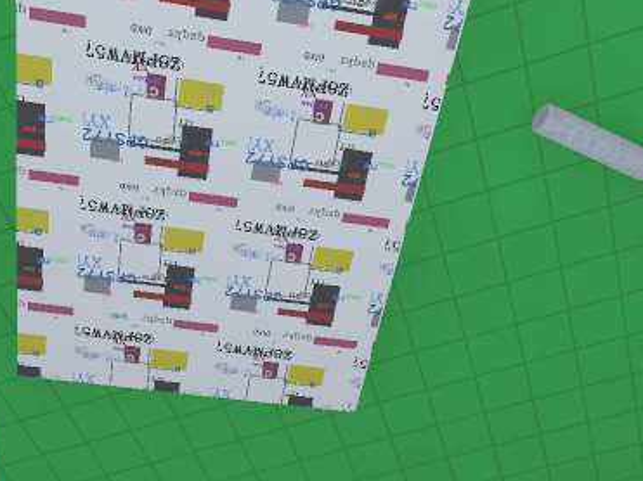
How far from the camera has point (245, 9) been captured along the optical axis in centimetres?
22.7

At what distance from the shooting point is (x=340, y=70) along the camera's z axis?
240mm

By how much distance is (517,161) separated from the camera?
0.28m

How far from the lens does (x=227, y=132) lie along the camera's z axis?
0.25 metres

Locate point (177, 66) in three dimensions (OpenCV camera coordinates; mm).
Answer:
(-50, -60, 234)

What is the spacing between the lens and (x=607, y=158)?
0.27 m

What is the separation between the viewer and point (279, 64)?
0.778 feet

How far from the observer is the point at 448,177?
284 mm

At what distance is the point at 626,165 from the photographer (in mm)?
274

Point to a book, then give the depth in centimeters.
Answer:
(222, 101), 24.2 centimeters
